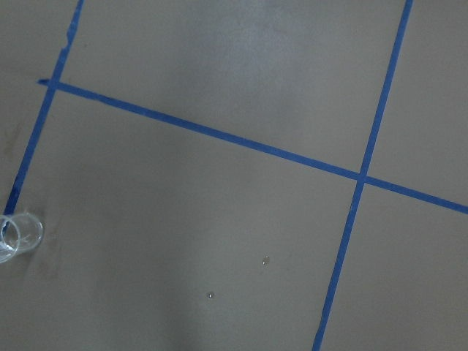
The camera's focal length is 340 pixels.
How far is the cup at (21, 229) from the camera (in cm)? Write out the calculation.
Physical span ≈ 4.6 cm
Edges: (21, 213), (21, 252)
Span in the image = 252 − 213 = 39 px
Distance from the camera = focal length × physical span / span in the image = 340 × 4.6 / 39 = 40.1 cm
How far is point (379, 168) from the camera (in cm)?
44.2
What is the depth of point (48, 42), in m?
0.408
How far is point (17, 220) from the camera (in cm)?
39.6
